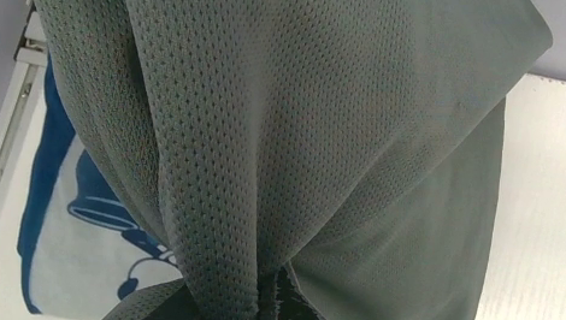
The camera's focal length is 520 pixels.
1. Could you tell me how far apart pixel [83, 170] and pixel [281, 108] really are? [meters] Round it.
0.22
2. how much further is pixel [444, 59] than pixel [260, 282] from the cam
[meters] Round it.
0.04
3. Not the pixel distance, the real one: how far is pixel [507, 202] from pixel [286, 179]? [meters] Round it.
0.22
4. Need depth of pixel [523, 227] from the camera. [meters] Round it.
0.31
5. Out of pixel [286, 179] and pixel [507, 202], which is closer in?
pixel [286, 179]
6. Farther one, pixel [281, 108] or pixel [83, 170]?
pixel [83, 170]
